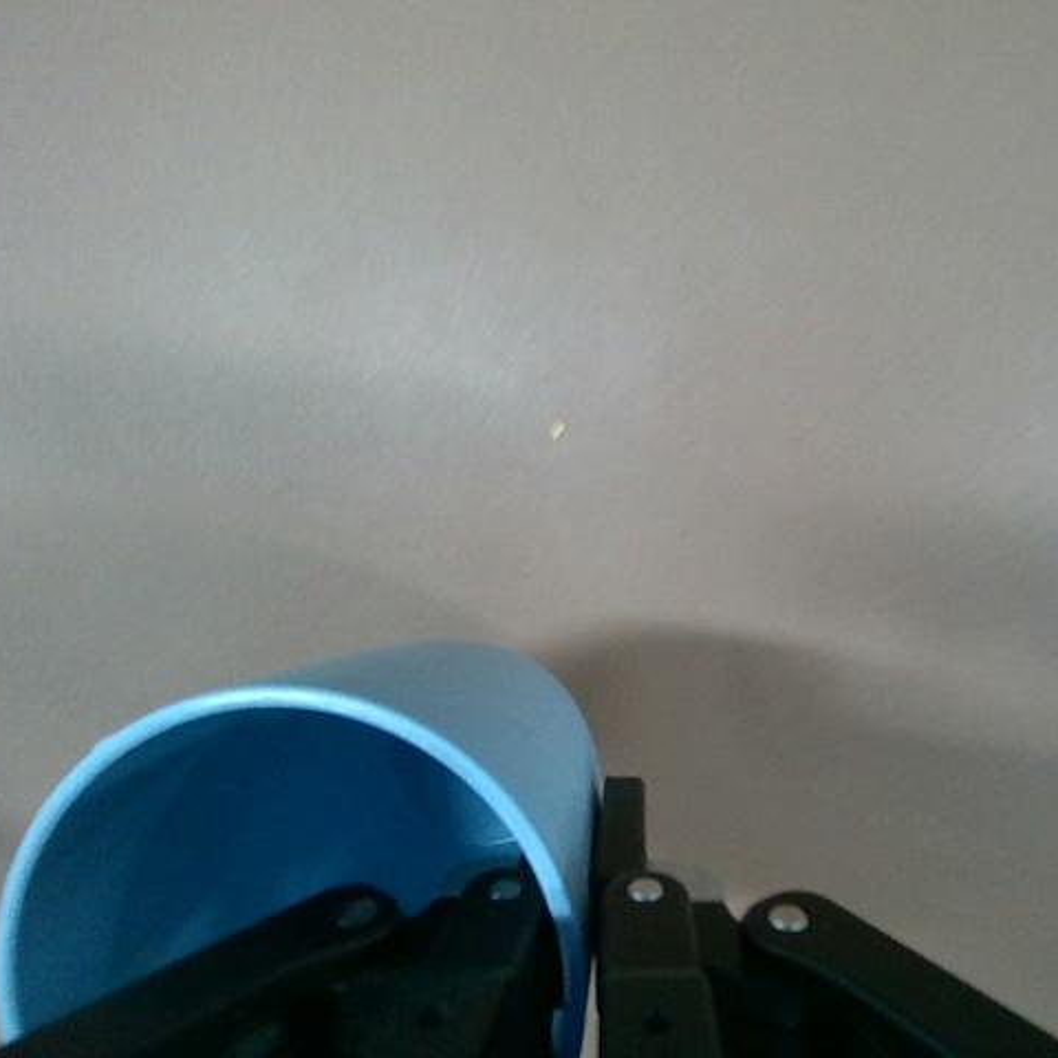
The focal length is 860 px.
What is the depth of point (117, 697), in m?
0.280
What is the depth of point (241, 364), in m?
0.260
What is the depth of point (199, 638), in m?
0.273
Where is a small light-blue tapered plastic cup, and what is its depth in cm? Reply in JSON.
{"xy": [404, 770], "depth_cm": 21.1}
